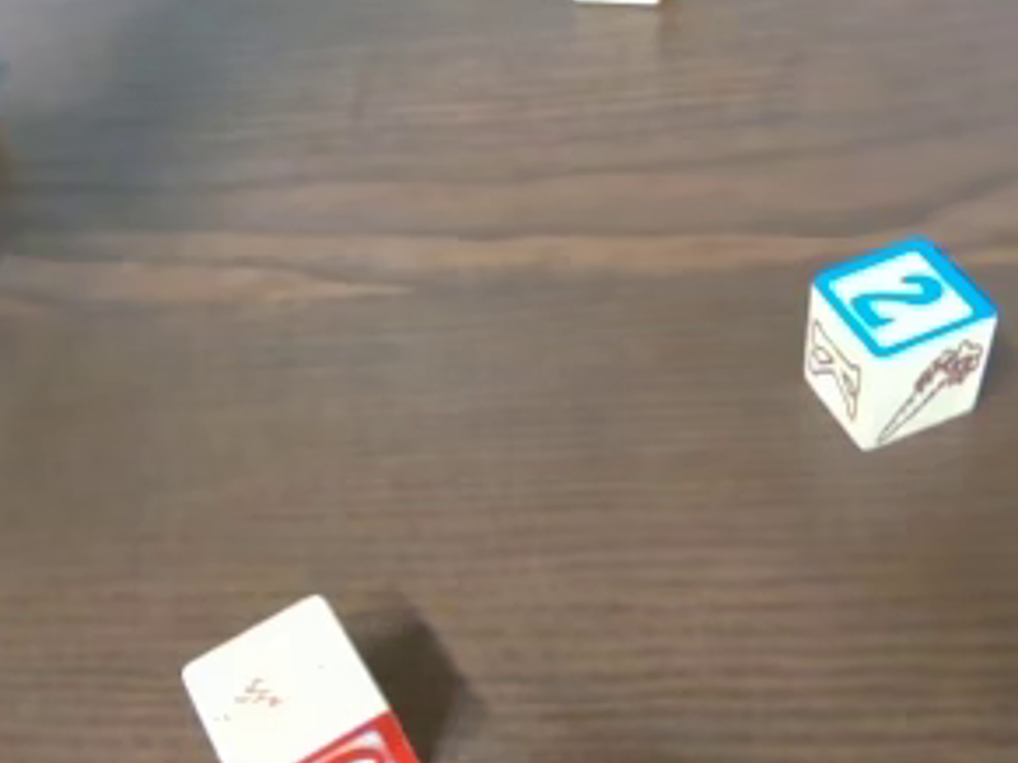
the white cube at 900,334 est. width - 4.2cm
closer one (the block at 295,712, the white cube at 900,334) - the block
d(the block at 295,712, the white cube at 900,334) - 14.4cm
